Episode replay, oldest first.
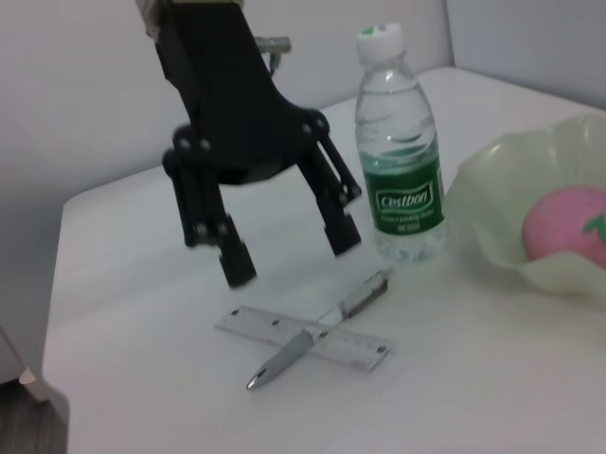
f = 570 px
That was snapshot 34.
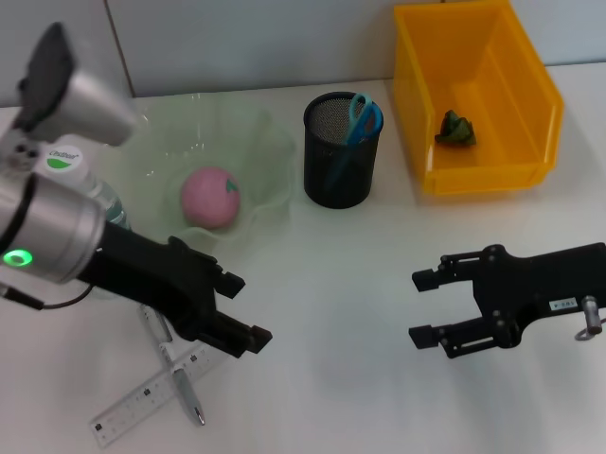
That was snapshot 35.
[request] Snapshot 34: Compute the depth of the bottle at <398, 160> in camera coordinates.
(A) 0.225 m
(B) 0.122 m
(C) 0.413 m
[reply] C
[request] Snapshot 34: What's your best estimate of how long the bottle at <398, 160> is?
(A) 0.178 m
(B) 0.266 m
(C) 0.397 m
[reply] A
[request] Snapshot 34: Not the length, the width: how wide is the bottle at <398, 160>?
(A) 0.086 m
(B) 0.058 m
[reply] B
